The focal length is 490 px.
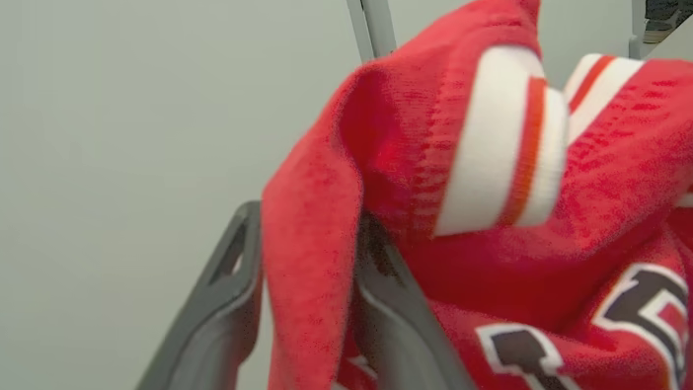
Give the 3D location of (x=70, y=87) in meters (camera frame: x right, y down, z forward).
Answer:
(-0.263, -0.103, 0.434)

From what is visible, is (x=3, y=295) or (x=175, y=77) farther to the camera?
(x=175, y=77)

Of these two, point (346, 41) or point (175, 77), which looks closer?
point (175, 77)

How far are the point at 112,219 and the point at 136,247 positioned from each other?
44 millimetres

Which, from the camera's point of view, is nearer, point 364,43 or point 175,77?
point 175,77

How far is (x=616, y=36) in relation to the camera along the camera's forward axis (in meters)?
1.229

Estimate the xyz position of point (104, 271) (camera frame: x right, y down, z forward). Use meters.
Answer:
(-0.261, 0.082, 0.496)

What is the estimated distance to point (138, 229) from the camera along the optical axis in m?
0.516

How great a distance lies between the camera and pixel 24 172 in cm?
42.1

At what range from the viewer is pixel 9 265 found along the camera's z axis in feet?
1.401

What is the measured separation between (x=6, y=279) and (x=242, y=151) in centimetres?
29.1

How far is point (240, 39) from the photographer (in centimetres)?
56.0

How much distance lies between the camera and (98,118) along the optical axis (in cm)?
46.1

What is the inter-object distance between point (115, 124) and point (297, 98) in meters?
0.247

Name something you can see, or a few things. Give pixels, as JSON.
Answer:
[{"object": "jersey", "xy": [596, 245]}]

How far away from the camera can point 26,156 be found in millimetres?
419

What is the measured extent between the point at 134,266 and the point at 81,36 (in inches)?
9.79

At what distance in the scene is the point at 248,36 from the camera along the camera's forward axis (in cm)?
56.8
